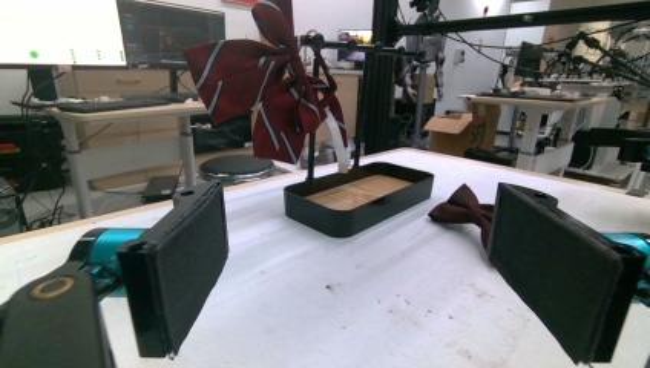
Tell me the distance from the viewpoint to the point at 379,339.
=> Somewhere near 20.7 centimeters.
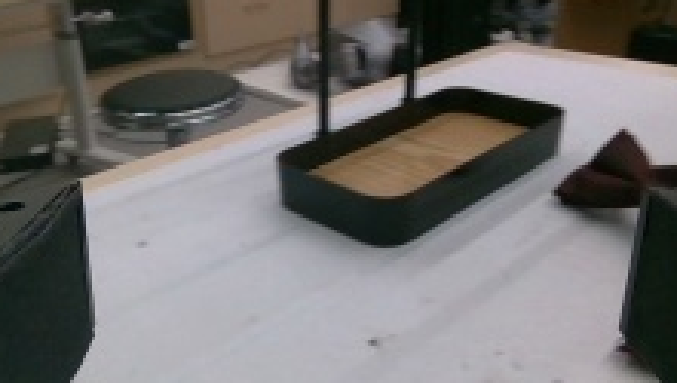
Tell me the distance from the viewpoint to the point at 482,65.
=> Somewhere near 69.4 centimeters.
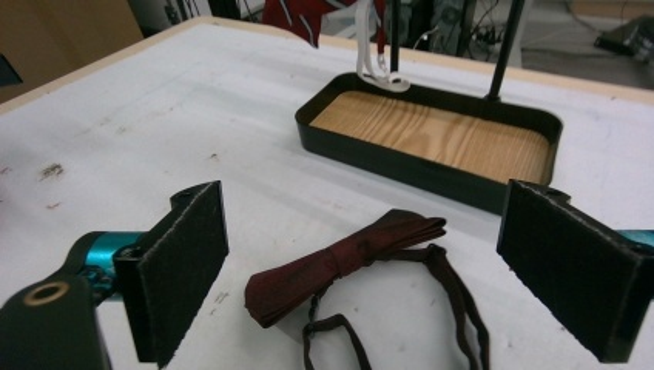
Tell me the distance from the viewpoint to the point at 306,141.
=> Somewhere near 29.1 centimeters.
